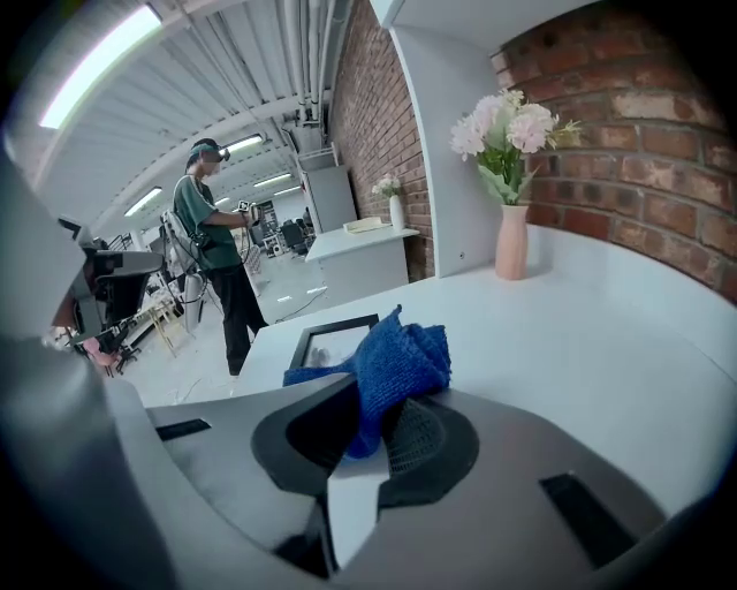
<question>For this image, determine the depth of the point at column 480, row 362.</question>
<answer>6.2 inches</answer>
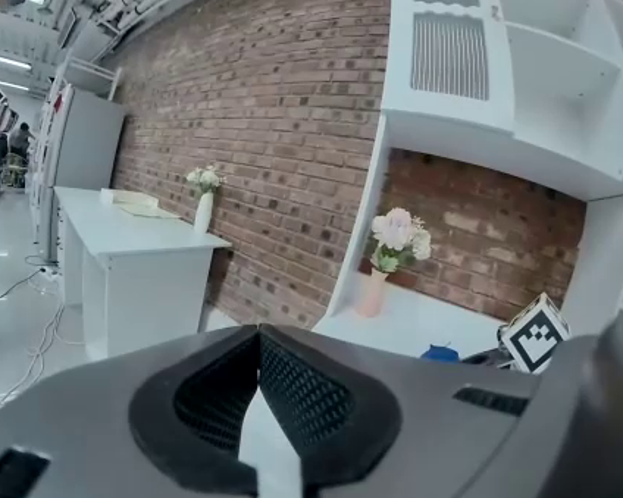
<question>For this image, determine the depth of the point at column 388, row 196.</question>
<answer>30.3 inches</answer>
